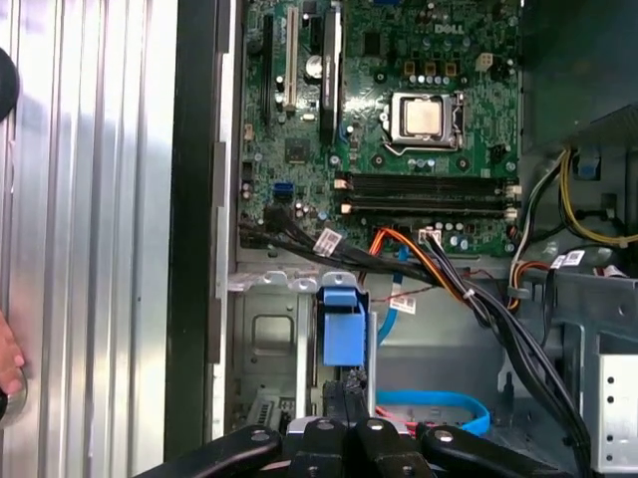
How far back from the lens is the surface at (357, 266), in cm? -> 28.6 centimeters
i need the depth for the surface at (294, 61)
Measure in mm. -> 333 millimeters
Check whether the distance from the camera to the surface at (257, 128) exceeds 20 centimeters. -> yes
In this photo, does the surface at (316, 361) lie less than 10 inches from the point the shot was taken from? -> yes
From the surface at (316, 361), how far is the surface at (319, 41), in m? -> 0.273 meters
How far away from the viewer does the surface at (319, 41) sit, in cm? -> 34.1 centimeters
